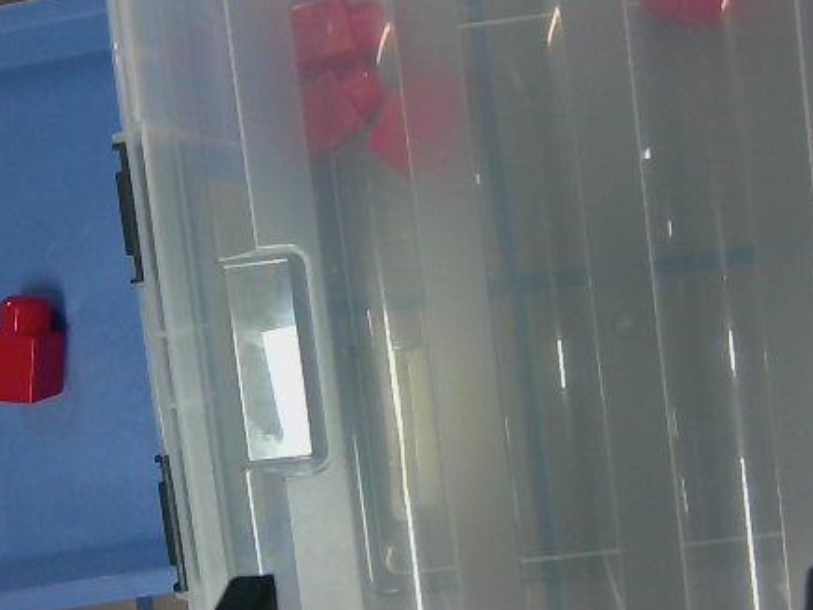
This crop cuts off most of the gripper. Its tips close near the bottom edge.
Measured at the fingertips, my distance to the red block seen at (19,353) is 16.0 in.
